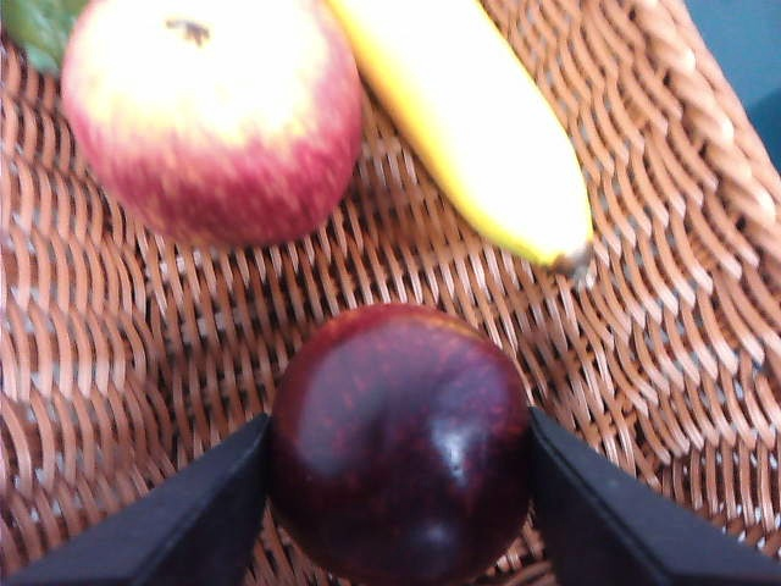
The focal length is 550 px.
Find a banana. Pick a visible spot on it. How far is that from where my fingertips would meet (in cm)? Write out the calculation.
Where the fingertips would meet: at (404, 426), depth ≈ 12.3 cm
Banana: at (437, 64), depth ≈ 15.1 cm
Forward = object depth - fingertip depth = 15.1 - 12.3 = 2.8 cm
Right of the fingertips ≈ 0.9 cm
Down from the fingertips ≈ -9.2 cm
Total distance = sqrt(forward^2 + right^2 + down^2) = sqrt(2.8^2 + 0.9^2 + (-9.2)^2) = 9.7 cm
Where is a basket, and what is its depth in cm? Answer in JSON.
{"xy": [144, 344], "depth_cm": 16.4}
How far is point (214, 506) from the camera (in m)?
0.090
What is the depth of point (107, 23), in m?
0.121
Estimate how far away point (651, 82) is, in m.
0.145
